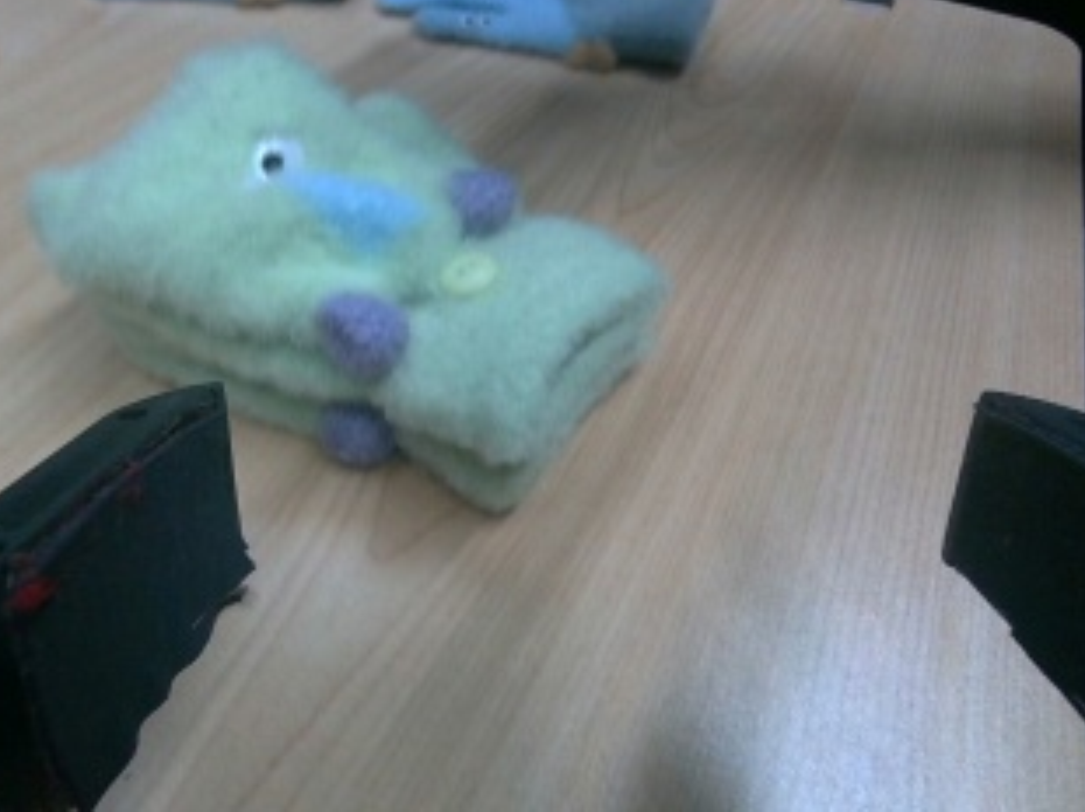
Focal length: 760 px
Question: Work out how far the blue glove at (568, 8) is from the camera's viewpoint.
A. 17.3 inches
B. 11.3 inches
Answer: B

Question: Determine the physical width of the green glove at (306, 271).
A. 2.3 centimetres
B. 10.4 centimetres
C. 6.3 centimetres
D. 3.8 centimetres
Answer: B

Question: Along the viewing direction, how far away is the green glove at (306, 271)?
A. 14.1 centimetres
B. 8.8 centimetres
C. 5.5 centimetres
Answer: A

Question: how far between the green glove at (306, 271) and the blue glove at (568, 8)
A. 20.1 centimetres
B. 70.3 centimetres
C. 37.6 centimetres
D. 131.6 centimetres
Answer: A

